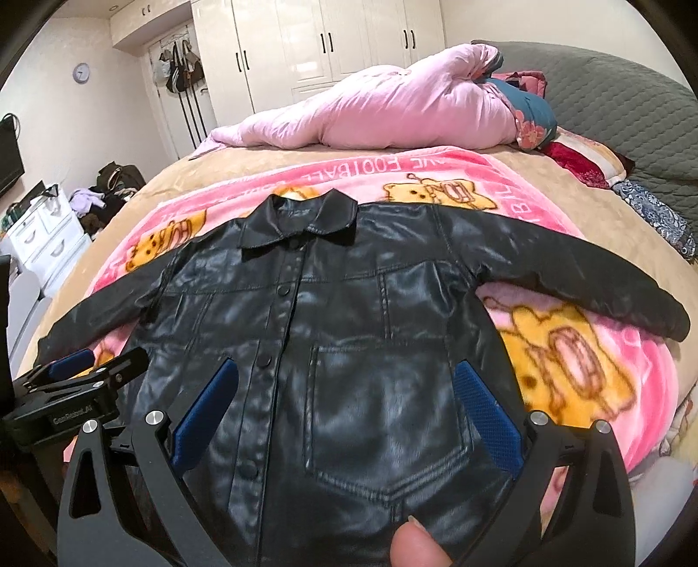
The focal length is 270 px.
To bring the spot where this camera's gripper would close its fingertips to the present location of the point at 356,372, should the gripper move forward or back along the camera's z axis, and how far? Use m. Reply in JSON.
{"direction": "forward", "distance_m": 0.103}

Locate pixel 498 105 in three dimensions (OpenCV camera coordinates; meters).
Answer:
(0.537, -0.642, 0.669)

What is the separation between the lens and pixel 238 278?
1.228 feet

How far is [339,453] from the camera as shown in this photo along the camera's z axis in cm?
17.7

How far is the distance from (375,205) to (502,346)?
0.314m

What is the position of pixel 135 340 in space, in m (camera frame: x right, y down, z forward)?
(-0.296, 0.075, 0.283)

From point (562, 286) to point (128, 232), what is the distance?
3.451 feet

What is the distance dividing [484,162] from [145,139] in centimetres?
339.2

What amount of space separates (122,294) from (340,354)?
0.419 meters

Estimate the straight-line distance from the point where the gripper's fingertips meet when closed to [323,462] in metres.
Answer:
0.108

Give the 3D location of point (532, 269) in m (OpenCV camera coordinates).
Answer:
(0.213, -0.020, 0.253)

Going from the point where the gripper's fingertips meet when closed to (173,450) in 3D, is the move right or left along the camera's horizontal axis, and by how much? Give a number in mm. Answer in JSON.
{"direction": "left", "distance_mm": 53}

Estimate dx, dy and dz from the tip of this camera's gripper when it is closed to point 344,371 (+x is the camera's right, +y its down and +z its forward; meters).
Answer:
(-0.003, 0.040, 0.106)

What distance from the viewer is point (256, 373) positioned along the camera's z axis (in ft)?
0.803

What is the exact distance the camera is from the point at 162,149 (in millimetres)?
2486

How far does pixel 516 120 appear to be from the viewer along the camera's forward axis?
68.5 cm

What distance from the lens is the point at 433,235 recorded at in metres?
0.354

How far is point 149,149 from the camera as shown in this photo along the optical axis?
220.9 cm

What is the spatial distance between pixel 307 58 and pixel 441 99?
2063 mm

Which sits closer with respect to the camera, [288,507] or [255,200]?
[288,507]

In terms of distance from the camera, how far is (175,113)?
7.365ft

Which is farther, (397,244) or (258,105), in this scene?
(258,105)

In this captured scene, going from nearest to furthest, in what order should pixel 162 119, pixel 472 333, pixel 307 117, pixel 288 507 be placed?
pixel 288 507 → pixel 472 333 → pixel 307 117 → pixel 162 119

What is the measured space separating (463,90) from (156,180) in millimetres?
1488

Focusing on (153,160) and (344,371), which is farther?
(153,160)

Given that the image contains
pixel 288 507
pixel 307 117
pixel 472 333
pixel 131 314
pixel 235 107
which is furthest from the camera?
pixel 235 107

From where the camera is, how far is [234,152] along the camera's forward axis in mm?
1133
